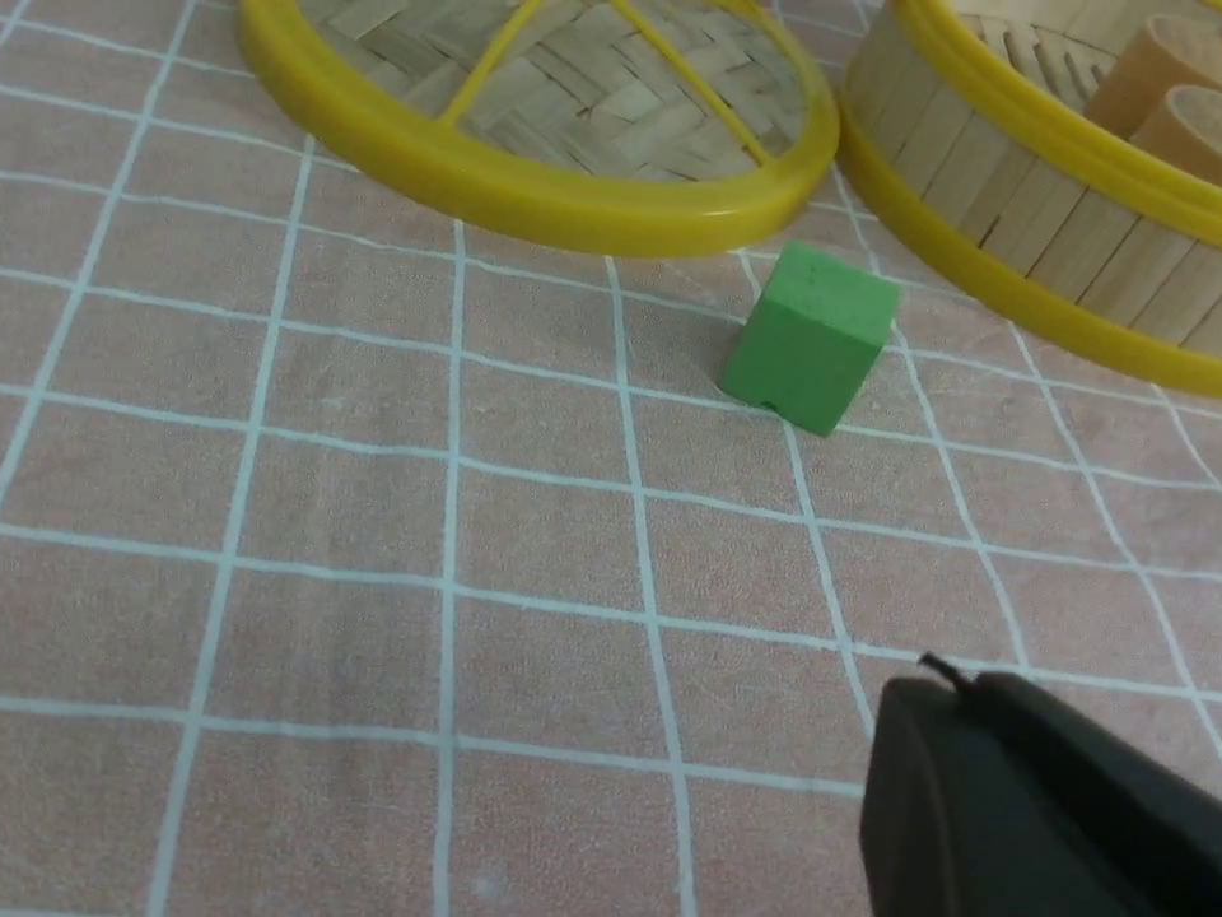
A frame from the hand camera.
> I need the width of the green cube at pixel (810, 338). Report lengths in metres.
Best guess: 0.036 metres.
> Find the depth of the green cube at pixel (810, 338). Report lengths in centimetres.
Approximately 31.2 centimetres.
